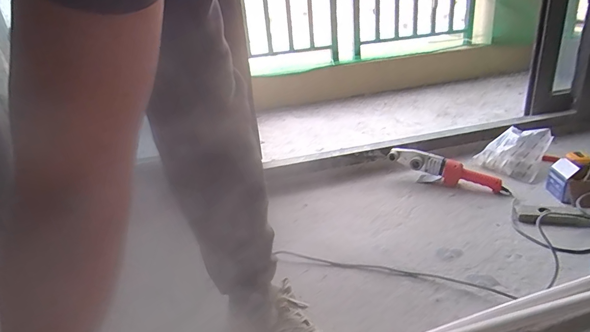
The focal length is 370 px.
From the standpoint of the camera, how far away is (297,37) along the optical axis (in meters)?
2.524

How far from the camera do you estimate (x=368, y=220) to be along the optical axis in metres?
1.056

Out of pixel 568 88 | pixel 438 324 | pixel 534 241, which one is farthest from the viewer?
pixel 568 88

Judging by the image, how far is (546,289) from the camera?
71.5 centimetres

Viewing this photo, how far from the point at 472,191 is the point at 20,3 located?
1160 millimetres

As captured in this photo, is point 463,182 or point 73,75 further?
point 463,182

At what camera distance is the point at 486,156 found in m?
1.261

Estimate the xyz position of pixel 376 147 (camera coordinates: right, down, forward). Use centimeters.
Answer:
(28.4, -6.5, 129.8)

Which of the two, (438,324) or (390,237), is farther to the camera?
(390,237)

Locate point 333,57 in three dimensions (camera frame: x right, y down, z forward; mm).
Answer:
(259, -732, 2516)

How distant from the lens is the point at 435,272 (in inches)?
32.52

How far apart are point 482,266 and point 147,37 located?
2.802 ft

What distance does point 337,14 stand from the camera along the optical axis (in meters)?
2.436

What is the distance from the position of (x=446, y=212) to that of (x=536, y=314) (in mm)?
415

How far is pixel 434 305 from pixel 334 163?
624mm

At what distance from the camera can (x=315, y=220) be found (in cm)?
109.5

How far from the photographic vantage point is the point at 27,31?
220mm

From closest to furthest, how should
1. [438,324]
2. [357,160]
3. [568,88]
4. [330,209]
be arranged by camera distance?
1. [438,324]
2. [330,209]
3. [357,160]
4. [568,88]

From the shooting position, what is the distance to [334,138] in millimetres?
1782

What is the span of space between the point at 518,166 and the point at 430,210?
0.364 m

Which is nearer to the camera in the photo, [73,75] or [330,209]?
[73,75]

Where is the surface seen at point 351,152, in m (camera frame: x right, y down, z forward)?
(0.197, -0.047, 1.310)

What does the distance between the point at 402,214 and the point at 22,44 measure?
0.975m
